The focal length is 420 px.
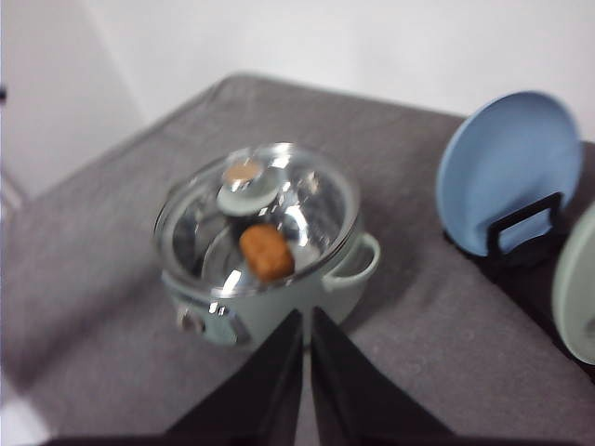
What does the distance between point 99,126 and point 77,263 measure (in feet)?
2.939

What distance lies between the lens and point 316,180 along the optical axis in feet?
1.742

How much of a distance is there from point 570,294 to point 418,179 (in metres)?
0.338

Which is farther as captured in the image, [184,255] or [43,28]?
[43,28]

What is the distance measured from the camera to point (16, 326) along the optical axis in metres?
0.598

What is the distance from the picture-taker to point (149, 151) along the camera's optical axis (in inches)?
34.66

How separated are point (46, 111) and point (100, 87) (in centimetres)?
17.7

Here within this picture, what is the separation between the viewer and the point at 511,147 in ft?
1.647

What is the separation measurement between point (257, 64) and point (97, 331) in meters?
0.732

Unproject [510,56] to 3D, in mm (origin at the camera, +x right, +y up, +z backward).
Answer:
(322, 261, -664)

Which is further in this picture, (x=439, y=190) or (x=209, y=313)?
(x=439, y=190)

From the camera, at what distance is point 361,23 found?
794 millimetres

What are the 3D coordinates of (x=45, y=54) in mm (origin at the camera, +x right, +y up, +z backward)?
(-748, 482, -1210)

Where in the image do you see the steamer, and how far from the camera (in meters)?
(264, 247), 0.493 meters

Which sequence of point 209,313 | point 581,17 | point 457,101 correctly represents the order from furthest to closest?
point 457,101, point 581,17, point 209,313

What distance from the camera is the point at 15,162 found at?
1.301 meters

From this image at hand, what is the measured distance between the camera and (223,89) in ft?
3.404

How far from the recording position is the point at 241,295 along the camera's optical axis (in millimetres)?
403
